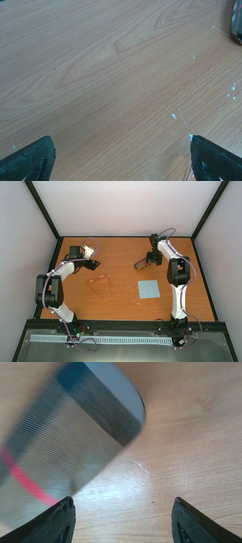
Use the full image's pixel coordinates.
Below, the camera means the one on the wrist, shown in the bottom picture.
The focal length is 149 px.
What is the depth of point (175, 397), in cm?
10.5
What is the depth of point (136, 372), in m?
0.100
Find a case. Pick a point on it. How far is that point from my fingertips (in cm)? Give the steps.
Where the fingertips would meet: at (123, 501), depth ≈ 9.6 cm
Case: at (64, 445), depth ≈ 12.3 cm
Ahead = object depth − fingertip depth = 12.3 − 9.6 = 2.7 cm
Right of the fingertips ≈ -4.9 cm
Down from the fingertips ≈ -3.8 cm
Total distance = √(ahead² + right² + down²) = √(2.7² + (-4.9)² + (-3.8)²) = 6.8 cm
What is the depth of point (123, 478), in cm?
13.6
